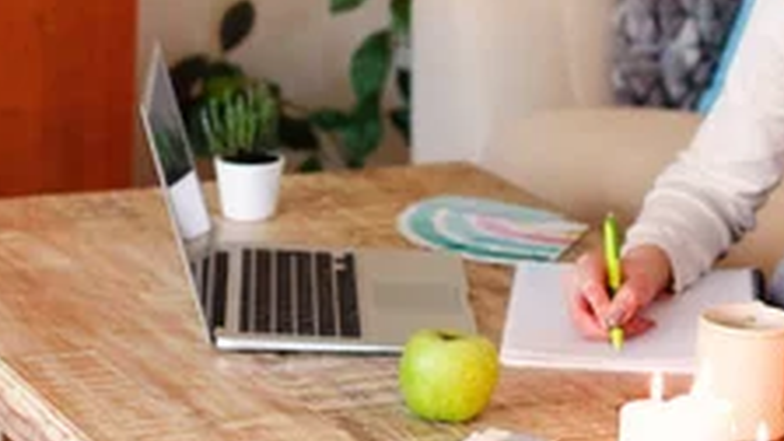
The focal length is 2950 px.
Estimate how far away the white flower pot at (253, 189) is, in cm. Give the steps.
Edges: (214, 172), (283, 172)
True size ≈ 6.6 cm
Size in pixels = 283 - 214 = 69 px
Distance = focal length * true size / size in pixels = 2950 * 6.6 / 69 = 282.2 cm
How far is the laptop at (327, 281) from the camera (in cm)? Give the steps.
Edges: (139, 100), (475, 332)
True size ≈ 35.3 cm
Size in pixels = sqrt((475 - 139)^2 + (332 - 100)^2) = 408 px
Distance = focal length * true size / size in pixels = 2950 * 35.3 / 408 = 255.2 cm
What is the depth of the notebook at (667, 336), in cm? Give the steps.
Edges: (509, 290), (757, 298)
True size ≈ 20.8 cm
Size in pixels = sqrt((757 - 509)^2 + (298 - 290)^2) = 248 px
Distance = focal length * true size / size in pixels = 2950 * 20.8 / 248 = 247.4 cm
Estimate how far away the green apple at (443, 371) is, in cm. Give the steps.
Edges: (397, 376), (499, 376)
True size ≈ 7.7 cm
Size in pixels = 499 - 397 = 102 px
Distance = focal length * true size / size in pixels = 2950 * 7.7 / 102 = 222.7 cm
